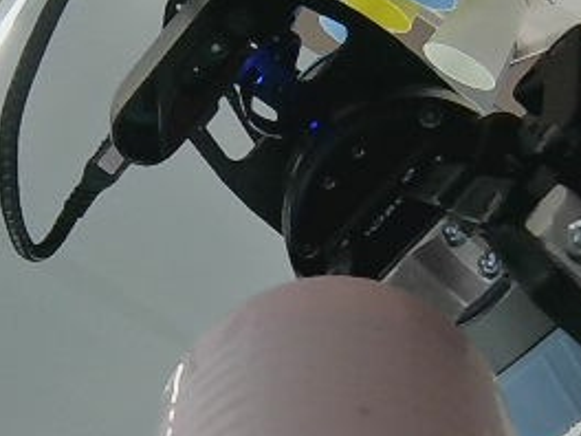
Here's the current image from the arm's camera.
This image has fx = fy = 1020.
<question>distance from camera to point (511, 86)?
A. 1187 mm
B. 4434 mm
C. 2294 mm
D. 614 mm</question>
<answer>A</answer>
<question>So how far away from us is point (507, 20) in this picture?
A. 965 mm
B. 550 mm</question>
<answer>A</answer>
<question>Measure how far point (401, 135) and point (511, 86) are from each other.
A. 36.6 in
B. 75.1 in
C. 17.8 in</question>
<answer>A</answer>
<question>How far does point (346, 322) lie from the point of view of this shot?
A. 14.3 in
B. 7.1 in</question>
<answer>B</answer>
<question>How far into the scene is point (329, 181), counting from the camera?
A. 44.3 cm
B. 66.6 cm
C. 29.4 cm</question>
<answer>C</answer>
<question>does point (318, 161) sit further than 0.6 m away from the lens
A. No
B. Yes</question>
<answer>A</answer>
